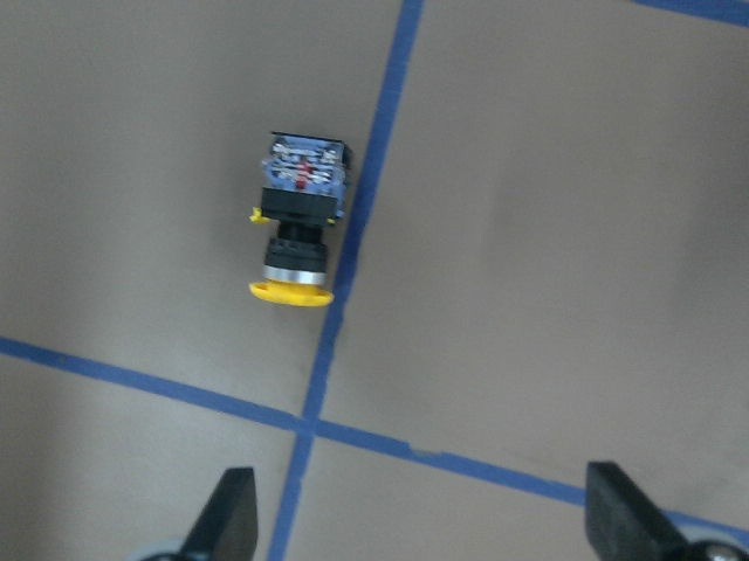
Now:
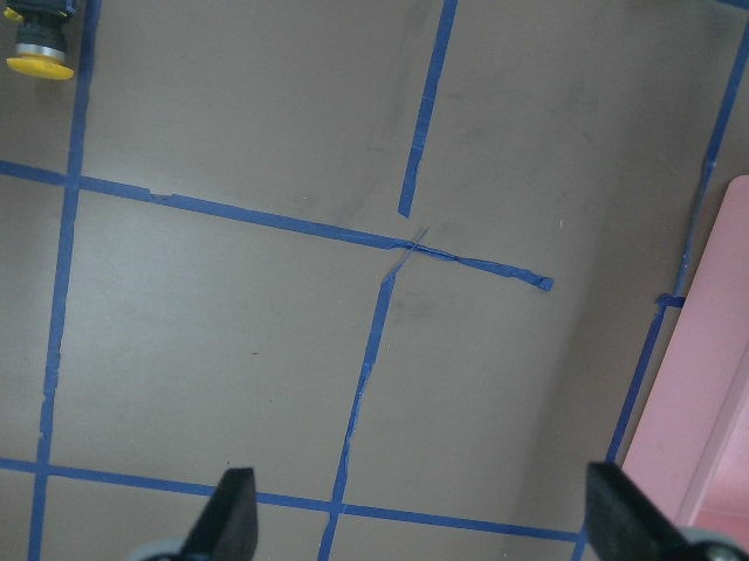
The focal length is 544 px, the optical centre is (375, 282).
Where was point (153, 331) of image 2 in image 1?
out of view
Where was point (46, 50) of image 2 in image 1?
[304, 276]
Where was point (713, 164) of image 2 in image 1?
out of view
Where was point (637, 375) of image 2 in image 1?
out of view
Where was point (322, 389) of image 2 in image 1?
out of view
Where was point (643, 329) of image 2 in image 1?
out of view
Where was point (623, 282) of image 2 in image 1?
out of view
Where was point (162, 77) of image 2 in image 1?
[446, 296]
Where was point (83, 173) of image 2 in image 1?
[324, 418]
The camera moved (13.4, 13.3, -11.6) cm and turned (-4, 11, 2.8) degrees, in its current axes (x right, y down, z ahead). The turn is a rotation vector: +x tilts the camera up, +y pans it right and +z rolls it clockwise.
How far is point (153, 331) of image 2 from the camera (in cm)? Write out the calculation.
Match in image 1: out of view, so can't triangulate
Depth ~ 42.5 cm
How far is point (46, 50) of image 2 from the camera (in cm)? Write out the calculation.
Match in image 1: (304, 276)
Lens distortion: small
Corrected for the turn = (304, 276) rotated by (4, -11, -2.8) degrees = (192, 243)
Parallax in y = 243 - 50 = 193 px
Pixels from centre = 243 - 282 = -39 px
Depth = (focal length * move down - pixels from centre * move ahead) / parallax = (544 * 13.3 - (-39) * (-11.6)) / 193 = (7235.2 - 452.4) / 193 = 6782.8 / 193 = 35.1 cm
